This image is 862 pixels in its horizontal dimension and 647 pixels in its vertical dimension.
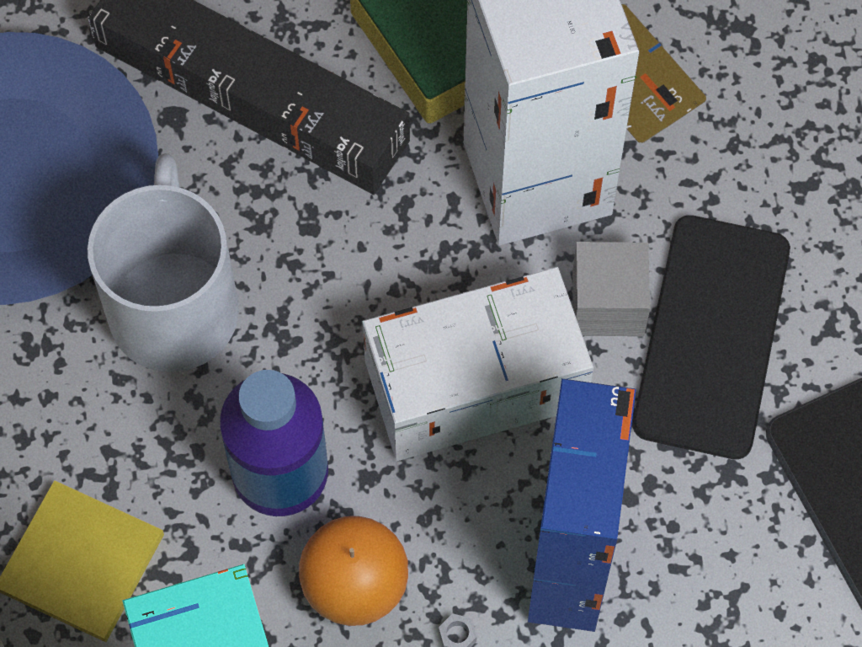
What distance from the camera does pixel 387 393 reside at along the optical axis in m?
1.325

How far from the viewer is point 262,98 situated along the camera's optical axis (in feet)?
4.681

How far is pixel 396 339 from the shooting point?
1.337 m

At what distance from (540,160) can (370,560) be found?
0.808ft

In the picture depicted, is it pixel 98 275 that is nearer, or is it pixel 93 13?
pixel 98 275

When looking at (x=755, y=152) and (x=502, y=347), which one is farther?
(x=755, y=152)

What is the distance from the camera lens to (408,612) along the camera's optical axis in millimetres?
1342

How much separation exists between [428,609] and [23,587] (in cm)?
23.1

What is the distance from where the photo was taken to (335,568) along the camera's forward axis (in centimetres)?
129.5

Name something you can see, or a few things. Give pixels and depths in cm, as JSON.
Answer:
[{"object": "box", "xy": [257, 84], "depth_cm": 143.1}]

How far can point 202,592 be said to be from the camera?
1036 mm

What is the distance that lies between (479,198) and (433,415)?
177 millimetres

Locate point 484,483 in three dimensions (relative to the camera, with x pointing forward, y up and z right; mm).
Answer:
(1372, -93, 31)

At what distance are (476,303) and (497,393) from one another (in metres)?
0.056

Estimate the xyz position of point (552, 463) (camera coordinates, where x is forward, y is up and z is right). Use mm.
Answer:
(1192, -71, 62)

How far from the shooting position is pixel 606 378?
55.02 inches

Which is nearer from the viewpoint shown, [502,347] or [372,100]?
[502,347]

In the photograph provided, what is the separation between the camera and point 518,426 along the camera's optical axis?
4.543 feet
